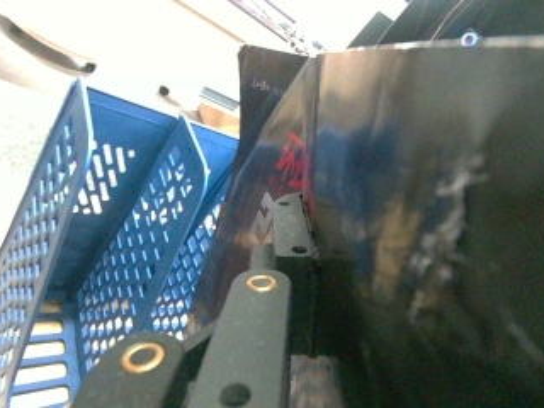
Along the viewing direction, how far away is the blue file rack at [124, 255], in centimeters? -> The blue file rack at [124, 255] sits about 35 cm away.
